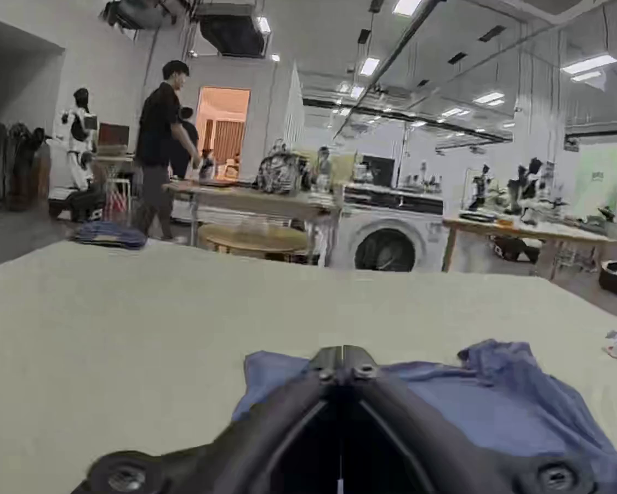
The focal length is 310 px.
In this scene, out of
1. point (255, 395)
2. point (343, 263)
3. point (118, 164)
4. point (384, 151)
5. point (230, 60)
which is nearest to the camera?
point (255, 395)

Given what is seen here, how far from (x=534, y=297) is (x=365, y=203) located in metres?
0.956

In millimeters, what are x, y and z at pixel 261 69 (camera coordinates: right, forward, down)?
(-1070, 5823, -3687)

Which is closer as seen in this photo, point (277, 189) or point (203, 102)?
point (277, 189)

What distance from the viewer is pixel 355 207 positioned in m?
1.624

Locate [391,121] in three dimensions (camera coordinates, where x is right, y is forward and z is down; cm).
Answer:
(229.5, 799.8, -347.2)

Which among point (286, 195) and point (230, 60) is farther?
point (230, 60)

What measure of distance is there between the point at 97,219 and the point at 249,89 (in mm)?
4217

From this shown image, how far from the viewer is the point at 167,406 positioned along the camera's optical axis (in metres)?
0.405

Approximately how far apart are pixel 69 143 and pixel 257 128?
3.966 m

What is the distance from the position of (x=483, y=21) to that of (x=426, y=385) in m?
8.522

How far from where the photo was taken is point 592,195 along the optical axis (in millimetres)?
3655

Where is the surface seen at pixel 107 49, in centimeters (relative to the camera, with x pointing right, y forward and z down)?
(-366.7, 403.6, -330.7)

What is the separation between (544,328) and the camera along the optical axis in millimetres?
730

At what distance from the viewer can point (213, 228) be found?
2.086 metres

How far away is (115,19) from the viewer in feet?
13.446

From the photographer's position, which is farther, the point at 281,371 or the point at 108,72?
the point at 108,72

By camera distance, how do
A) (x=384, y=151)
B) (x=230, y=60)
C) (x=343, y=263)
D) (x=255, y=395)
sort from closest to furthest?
(x=255, y=395)
(x=343, y=263)
(x=230, y=60)
(x=384, y=151)

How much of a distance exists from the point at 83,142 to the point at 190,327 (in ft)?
11.984

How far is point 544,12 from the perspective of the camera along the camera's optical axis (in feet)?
7.311

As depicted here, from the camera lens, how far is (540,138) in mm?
5309

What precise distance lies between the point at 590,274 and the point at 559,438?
16.142 ft

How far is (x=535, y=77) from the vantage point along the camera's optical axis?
4.995m
